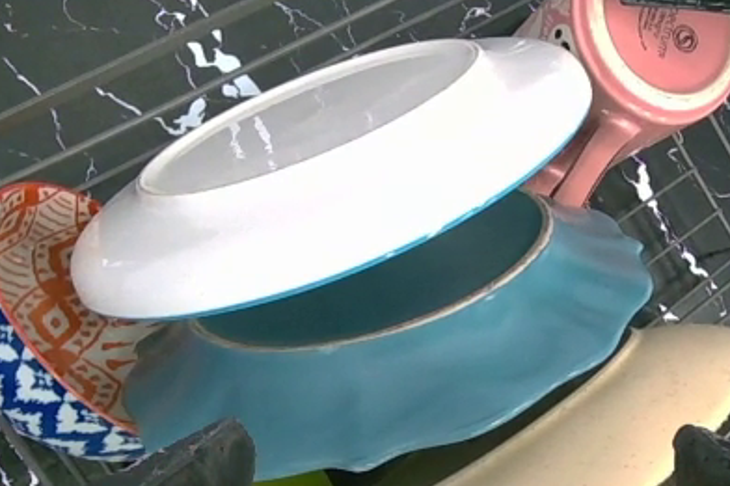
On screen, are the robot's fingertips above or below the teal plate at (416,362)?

below

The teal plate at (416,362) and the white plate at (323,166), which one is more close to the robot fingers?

teal plate

